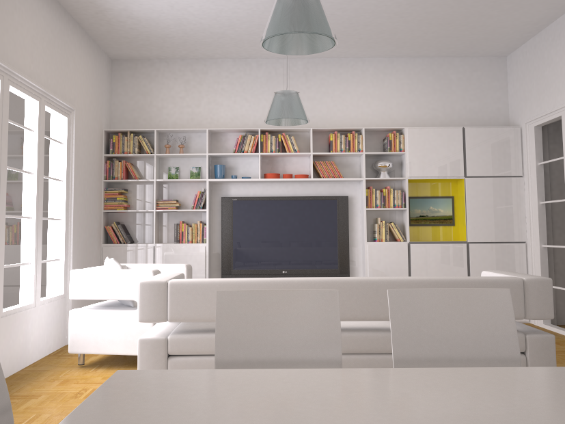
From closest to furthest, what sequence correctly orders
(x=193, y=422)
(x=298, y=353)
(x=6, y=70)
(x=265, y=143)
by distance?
1. (x=193, y=422)
2. (x=298, y=353)
3. (x=6, y=70)
4. (x=265, y=143)

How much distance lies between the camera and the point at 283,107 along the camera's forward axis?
19.3ft

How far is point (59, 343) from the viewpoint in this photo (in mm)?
6128

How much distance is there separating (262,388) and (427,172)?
640cm

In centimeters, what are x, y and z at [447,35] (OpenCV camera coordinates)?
(200, -213, 727)

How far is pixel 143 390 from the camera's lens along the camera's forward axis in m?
1.68

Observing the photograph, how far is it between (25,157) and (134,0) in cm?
195

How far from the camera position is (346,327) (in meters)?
4.00

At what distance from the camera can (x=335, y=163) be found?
26.3ft

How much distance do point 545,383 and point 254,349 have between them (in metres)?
1.01

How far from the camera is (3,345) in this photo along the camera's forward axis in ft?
15.9

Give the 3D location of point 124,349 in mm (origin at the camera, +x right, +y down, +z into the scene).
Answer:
(-1332, 1159, 5151)

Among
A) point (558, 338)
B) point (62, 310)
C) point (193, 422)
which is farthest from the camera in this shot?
point (558, 338)

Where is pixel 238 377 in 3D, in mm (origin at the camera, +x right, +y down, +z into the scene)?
(-132, 489, 1827)

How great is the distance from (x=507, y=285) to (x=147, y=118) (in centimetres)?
557

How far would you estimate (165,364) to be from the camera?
3.83 m

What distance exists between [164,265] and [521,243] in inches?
177

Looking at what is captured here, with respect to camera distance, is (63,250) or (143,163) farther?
(143,163)

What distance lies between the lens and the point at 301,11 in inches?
132

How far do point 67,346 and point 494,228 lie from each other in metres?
5.24

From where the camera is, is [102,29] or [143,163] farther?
[143,163]

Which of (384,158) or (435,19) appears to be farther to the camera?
(384,158)

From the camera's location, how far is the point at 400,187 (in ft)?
26.3
